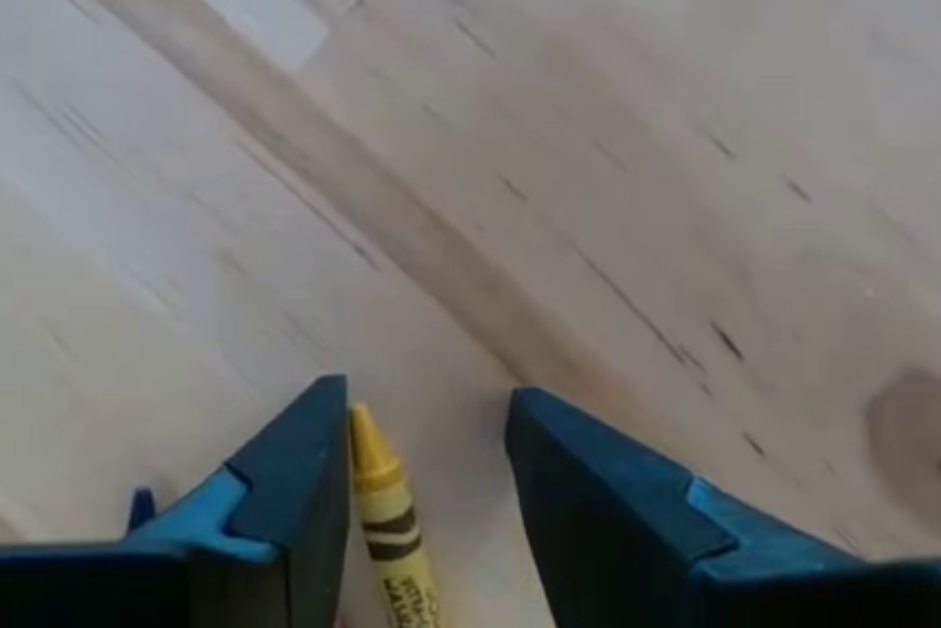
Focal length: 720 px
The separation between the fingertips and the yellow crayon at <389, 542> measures 0.8 in.
